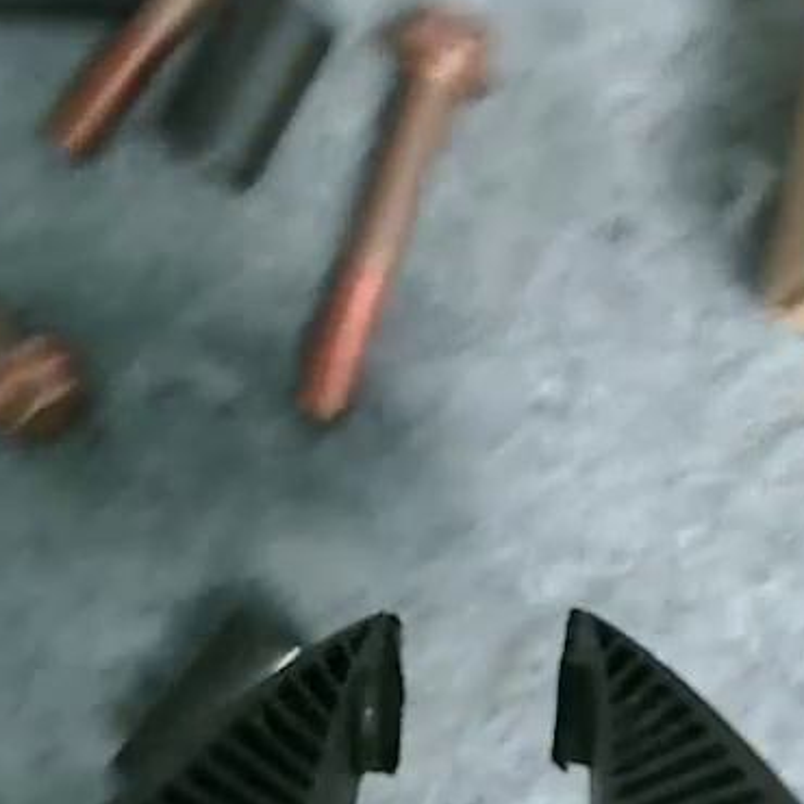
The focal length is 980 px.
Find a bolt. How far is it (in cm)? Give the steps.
Location: (385, 209)
Opposite edges: (342, 413), (449, 10)
Apparent span = sqrt((449 - 342)^2 + (413 - 10)^2) = 417 px
Actual span: about 7.1 cm
Depth = focal length * actual span / apparent span = 980 * 7.1 / 417 = 16.7 cm
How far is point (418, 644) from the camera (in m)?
0.170
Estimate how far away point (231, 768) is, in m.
0.097
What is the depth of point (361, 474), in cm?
17.2
